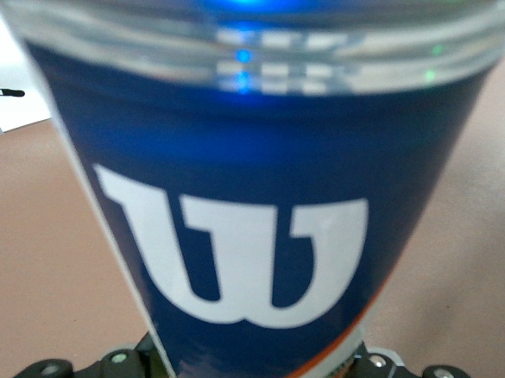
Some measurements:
Estimate how far from the lens the can @ x=251, y=217 is. Report lengths in mm. Answer in JSON. Answer: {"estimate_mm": 53}
